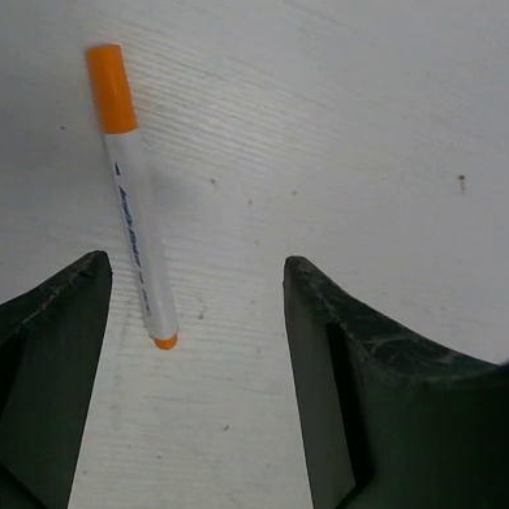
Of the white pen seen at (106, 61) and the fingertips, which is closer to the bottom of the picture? the fingertips
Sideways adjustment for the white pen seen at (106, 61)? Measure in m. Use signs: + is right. -0.03
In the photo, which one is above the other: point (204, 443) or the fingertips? the fingertips
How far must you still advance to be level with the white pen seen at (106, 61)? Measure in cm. 7
